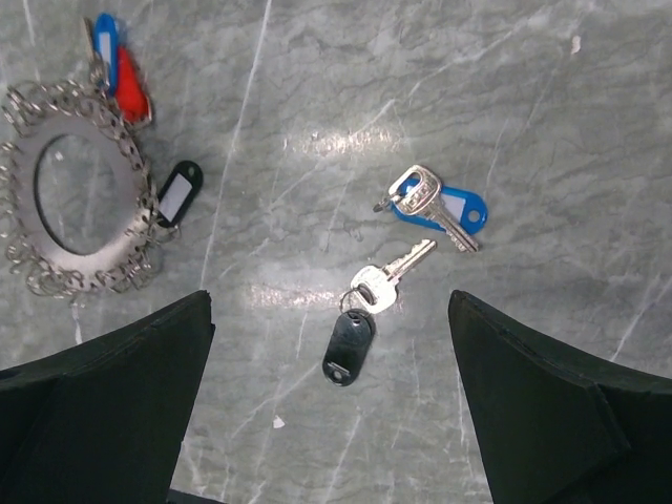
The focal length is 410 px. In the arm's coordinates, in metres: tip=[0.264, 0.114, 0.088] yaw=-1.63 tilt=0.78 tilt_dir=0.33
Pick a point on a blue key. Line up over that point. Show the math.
Blue key: pixel (465, 205)
Going straight down, the gripper lands at: (389, 261)
Offset right in the picture ≈ 0.038 m
Offset up in the picture ≈ 0.031 m
Picture right, in the arm's axes = (cos(yaw), sin(yaw)) = (cos(-1.63), sin(-1.63)) = (-0.059, -0.998)
Picture up, in the arm's axes = (-sin(yaw), cos(yaw)) = (0.998, -0.059)
Move = offset right × picture right + offset up × picture up = 0.038 × (-0.059, -0.998) + 0.031 × (0.998, -0.059) = (0.029, -0.040) m
New position = tip + move = (0.264, 0.114) + (0.029, -0.040) = (0.293, 0.074) m
Length of the move = √(0.029² + (-0.040)²) = 0.049 m
Lined up before the move (within 0.02 m)? 0.049 ≥ 0.02, so no
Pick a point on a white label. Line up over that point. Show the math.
White label: pixel (179, 191)
Going straight down, the gripper lands at: (389, 261)
Offset right in the picture ≈ -0.137 m
Offset up in the picture ≈ 0.037 m
Picture right, in the arm's axes = (cos(yaw), sin(yaw)) = (cos(-1.63), sin(-1.63)) = (-0.059, -0.998)
Picture up, in the arm's axes = (-sin(yaw), cos(yaw)) = (0.998, -0.059)
Move = offset right × picture right + offset up × picture up = -0.137 × (-0.059, -0.998) + 0.037 × (0.998, -0.059) = (0.045, 0.135) m
New position = tip + move = (0.264, 0.114) + (0.045, 0.135) = (0.309, 0.249) m
Length of the move = √(0.045² + 0.135²) = 0.142 m
Lined up before the move (within 0.02 m)? 0.142 ≥ 0.02, so no
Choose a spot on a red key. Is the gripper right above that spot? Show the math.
Red key: pixel (131, 100)
Going straight down, the gripper lands at: (389, 261)
Offset right in the picture ≈ -0.165 m
Offset up in the picture ≈ 0.093 m
Picture right, in the arm's axes = (cos(yaw), sin(yaw)) = (cos(-1.63), sin(-1.63)) = (-0.059, -0.998)
Picture up, in the arm's axes = (-sin(yaw), cos(yaw)) = (0.998, -0.059)
Move = offset right × picture right + offset up × picture up = -0.165 × (-0.059, -0.998) + 0.093 × (0.998, -0.059) = (0.103, 0.159) m
New position = tip + move = (0.264, 0.114) + (0.103, 0.159) = (0.367, 0.273) m
Length of the move = √(0.103² + 0.159²) = 0.189 m
Lined up (within 0.02 m)? 0.189 ≥ 0.02, so no
